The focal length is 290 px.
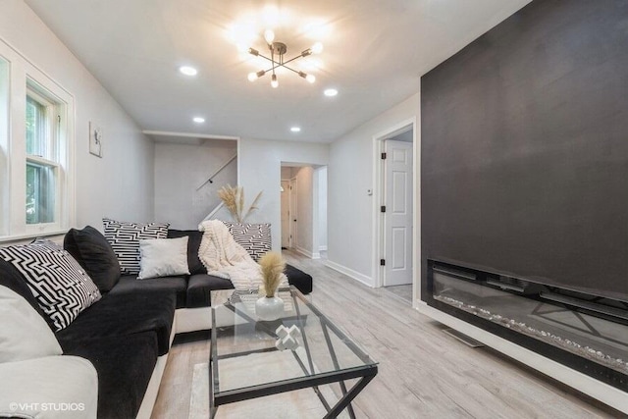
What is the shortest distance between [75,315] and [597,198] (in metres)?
2.88

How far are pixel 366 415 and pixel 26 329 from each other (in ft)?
5.04

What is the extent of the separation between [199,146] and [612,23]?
6.01 m

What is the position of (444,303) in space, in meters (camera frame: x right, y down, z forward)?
(1.16, 0.84, 2.55)

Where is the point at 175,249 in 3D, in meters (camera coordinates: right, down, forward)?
(-1.29, 0.37, 2.65)

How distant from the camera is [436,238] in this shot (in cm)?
270

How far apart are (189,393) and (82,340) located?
2.21 ft

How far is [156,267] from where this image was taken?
2498 millimetres

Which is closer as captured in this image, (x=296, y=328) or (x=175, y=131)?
(x=296, y=328)

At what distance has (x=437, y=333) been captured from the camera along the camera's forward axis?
2518mm

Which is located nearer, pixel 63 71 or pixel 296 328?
pixel 296 328

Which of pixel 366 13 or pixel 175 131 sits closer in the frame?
pixel 366 13

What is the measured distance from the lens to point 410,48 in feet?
7.72

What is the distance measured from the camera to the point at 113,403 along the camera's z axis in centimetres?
95

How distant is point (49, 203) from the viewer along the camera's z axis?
2299 mm

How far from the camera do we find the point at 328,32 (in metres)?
2.12

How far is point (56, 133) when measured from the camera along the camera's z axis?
2350 mm

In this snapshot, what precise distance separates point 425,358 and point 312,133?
3840 millimetres

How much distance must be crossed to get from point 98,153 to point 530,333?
13.2 ft

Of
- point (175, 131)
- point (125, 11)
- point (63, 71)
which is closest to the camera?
point (125, 11)

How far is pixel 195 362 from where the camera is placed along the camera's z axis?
2.01 m

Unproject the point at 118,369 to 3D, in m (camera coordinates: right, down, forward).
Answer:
(-0.76, 0.62, 1.11)

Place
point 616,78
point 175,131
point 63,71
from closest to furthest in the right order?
point 616,78 < point 63,71 < point 175,131
